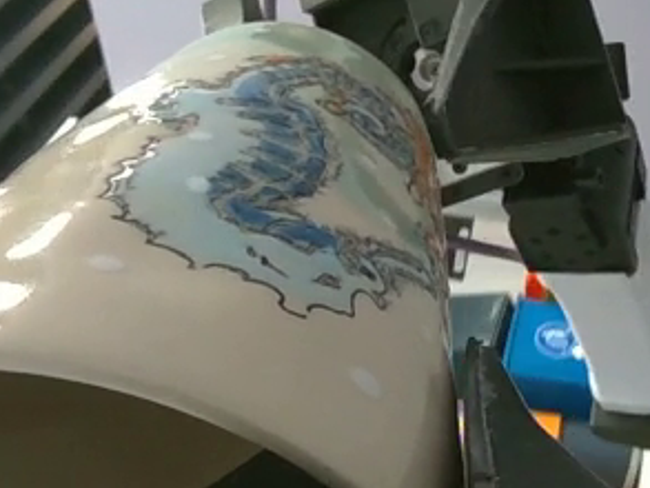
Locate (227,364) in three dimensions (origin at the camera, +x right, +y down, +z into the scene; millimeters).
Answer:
(-10, 12, 91)

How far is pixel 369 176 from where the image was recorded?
0.448 ft

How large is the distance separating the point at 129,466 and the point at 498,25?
14.5 centimetres

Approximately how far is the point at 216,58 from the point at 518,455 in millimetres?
99

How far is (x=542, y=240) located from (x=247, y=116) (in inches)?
11.80

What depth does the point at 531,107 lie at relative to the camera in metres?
0.232

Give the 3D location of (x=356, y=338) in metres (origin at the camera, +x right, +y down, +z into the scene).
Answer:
(0.004, 0.011, 0.104)

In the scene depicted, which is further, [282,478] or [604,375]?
[604,375]

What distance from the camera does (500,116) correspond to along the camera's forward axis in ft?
0.710

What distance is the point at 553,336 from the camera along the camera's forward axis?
267.9cm

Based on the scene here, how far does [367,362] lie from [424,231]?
1.68 inches

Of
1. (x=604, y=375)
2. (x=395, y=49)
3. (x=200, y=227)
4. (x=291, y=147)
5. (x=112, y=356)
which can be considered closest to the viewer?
(x=112, y=356)

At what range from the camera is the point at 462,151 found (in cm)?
20.0

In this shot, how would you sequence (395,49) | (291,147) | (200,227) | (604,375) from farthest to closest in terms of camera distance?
(604,375) > (395,49) > (291,147) > (200,227)

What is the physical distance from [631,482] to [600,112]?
2.519 metres

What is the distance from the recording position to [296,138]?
13.3cm

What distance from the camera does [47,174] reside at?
0.395 ft

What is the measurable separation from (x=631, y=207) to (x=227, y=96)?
32.1cm

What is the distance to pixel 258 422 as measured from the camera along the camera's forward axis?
3.45 inches

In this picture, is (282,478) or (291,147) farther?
(291,147)

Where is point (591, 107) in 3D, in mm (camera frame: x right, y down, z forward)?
(78, -40, 249)

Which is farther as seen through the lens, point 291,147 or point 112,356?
point 291,147

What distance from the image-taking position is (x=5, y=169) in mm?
2749
